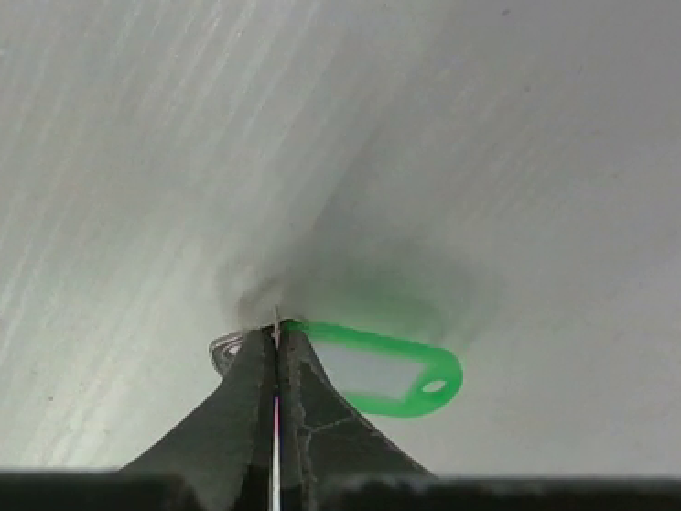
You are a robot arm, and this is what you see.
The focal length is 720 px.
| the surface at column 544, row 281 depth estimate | 17cm |
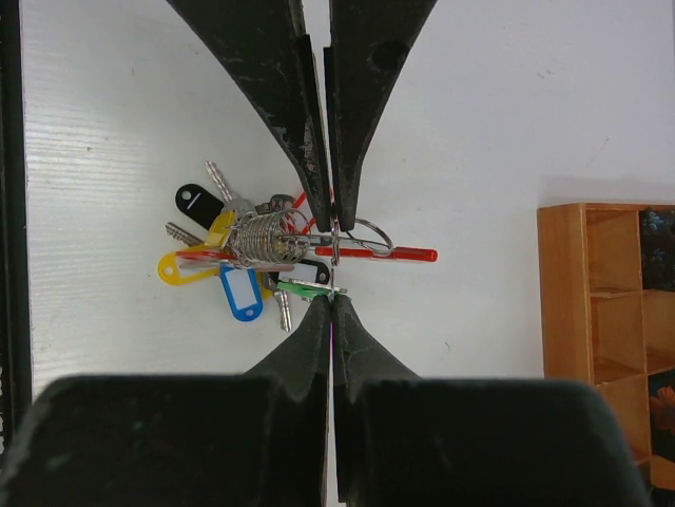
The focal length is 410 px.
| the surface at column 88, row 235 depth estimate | 25cm |
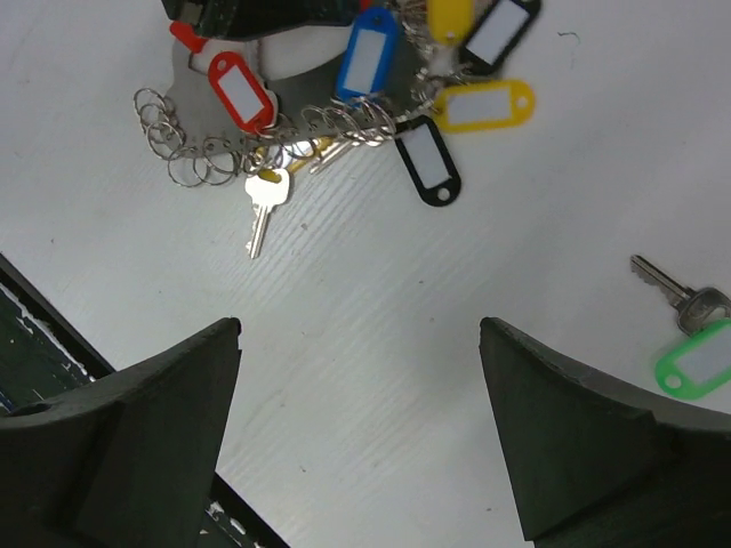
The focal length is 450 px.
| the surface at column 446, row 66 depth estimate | 22cm |
